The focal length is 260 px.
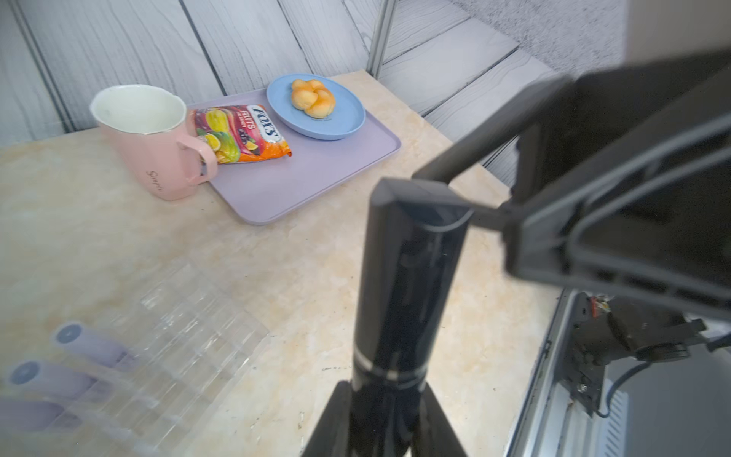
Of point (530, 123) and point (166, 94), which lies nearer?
point (530, 123)

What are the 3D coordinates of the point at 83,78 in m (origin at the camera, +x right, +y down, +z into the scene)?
(-0.397, -0.210, 0.351)

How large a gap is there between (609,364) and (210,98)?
81.0 centimetres

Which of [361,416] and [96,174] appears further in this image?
[96,174]

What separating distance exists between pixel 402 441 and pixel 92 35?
1.817 feet

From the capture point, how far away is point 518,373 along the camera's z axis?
369mm

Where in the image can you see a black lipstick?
[404, 296]

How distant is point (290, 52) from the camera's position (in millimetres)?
555

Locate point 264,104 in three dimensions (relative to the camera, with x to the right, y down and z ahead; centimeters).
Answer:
(-21.2, -25.0, 49.5)

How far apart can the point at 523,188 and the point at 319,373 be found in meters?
0.272

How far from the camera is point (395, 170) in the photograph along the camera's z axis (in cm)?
52.5

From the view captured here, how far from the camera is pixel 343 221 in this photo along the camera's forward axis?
414mm

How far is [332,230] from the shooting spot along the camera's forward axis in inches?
15.65

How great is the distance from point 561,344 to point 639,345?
0.092m

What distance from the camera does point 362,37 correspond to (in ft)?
2.208

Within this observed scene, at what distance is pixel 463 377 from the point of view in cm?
34.0

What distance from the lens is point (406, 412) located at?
6.7cm

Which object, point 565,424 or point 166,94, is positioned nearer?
point 166,94
